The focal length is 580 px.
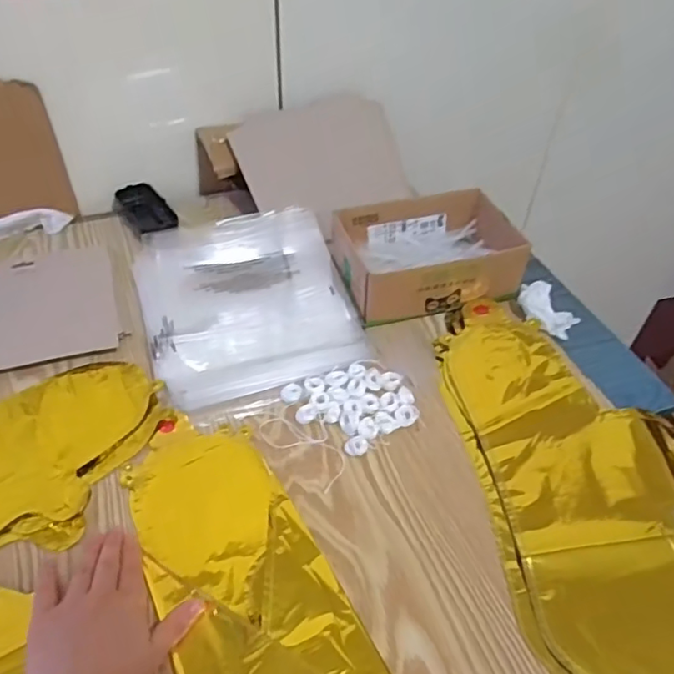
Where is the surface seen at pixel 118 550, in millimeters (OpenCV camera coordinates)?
(-173, 170, 426)

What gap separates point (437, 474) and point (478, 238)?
0.33 m

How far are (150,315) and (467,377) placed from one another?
0.34m

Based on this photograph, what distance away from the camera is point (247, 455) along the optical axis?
0.50m

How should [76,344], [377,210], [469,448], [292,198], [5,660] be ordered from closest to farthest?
[5,660] < [469,448] < [76,344] < [377,210] < [292,198]

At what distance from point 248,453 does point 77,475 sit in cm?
14.9

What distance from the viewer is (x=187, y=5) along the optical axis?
0.74 metres

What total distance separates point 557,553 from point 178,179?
676 mm

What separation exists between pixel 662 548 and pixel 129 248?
639 mm

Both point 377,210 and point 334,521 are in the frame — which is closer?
point 334,521

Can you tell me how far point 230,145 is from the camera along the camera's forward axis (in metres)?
0.77

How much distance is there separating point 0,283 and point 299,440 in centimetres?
42.0

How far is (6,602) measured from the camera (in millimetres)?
401

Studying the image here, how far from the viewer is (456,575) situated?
43.9 centimetres

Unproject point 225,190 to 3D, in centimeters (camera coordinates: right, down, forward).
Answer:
(-16.1, -19.9, 84.3)

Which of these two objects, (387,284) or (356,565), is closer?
(356,565)

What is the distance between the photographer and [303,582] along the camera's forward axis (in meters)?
0.42

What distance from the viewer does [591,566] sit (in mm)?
447

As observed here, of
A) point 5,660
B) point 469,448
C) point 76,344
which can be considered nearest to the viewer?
point 5,660

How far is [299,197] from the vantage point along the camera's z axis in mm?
795

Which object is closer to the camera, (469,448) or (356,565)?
(356,565)

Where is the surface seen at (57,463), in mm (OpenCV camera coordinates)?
(-250, 115, 490)

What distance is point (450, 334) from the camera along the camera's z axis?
62.3 cm
